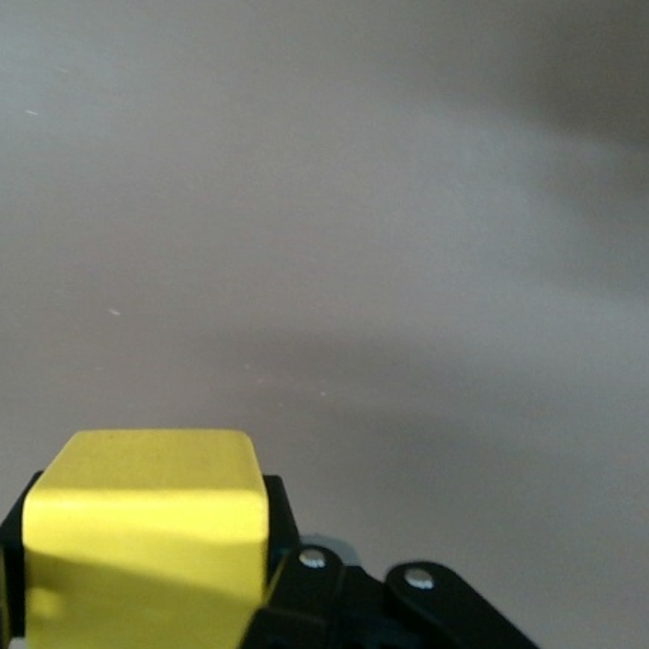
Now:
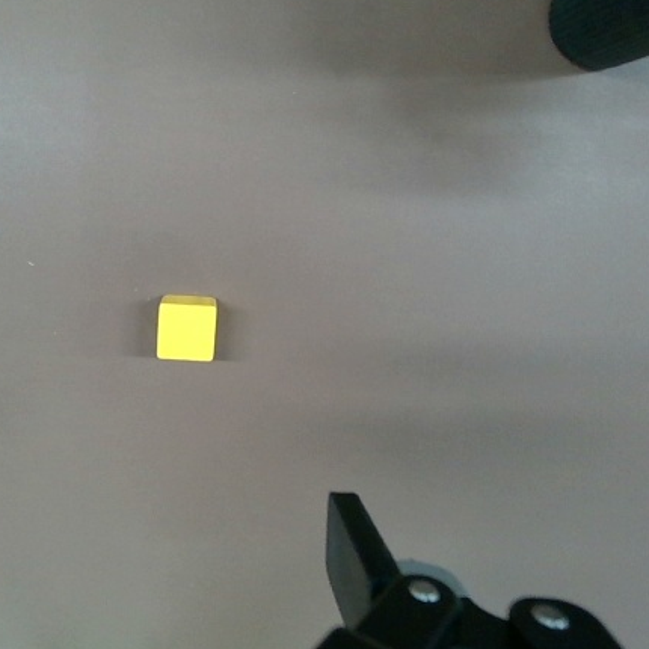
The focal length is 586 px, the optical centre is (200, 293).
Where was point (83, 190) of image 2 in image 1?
[202, 226]
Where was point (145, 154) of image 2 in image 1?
[292, 191]
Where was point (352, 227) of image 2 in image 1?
[536, 323]
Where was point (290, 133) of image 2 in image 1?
[483, 193]
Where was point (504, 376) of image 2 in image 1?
out of view
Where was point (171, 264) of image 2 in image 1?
[298, 337]
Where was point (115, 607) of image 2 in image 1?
out of view
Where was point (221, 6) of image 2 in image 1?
[427, 14]
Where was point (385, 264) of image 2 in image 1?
[566, 375]
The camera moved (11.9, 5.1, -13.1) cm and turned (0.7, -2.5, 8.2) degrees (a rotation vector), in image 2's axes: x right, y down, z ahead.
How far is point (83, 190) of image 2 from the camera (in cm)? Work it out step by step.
Same point in image 1: (202, 226)
Lens distortion: small
Without the rotation = (202, 226) rotated by (-0.7, 2.5, -8.2) degrees = (218, 232)
Shift in x = 218 − 83 = 135 px
Pixels from centre = 218 − 200 = 18 px
Depth = (focal length × move right − pixels from centre × move ahead) ÷ shift = (586 × 11.9 − 18 × (-13.1)) ÷ 135 = (6973.4 − (-235.8)) ÷ 135 = 7209.2 ÷ 135 = 53.4 cm
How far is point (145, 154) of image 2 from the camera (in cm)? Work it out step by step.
Same point in image 1: (292, 191)
Lens distortion: small
Without the rotation = (292, 191) rotated by (-0.7, 2.5, -8.2) degrees = (303, 184)
Shift in x = 303 − 145 = 158 px
Pixels from centre = 303 − 200 = 103 px
Depth = (focal length × move right − pixels from centre × move ahead) ÷ shift = (586 × 11.9 − 103 × (-13.1)) ÷ 158 = (6973.4 − (-1349.3)) ÷ 158 = 8322.7 ÷ 158 = 52.7 cm
